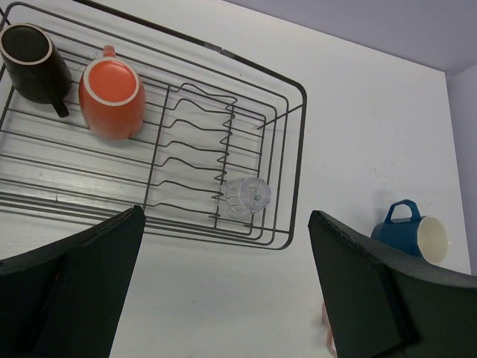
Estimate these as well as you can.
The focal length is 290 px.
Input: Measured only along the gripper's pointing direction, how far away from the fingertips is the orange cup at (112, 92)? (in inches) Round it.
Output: About 8 inches
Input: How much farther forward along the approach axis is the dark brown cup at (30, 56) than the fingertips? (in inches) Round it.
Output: About 9 inches
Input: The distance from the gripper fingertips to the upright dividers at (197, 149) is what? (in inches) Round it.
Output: About 12 inches
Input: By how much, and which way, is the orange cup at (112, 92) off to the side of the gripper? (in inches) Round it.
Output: 5 inches left
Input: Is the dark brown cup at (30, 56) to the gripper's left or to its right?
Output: Left
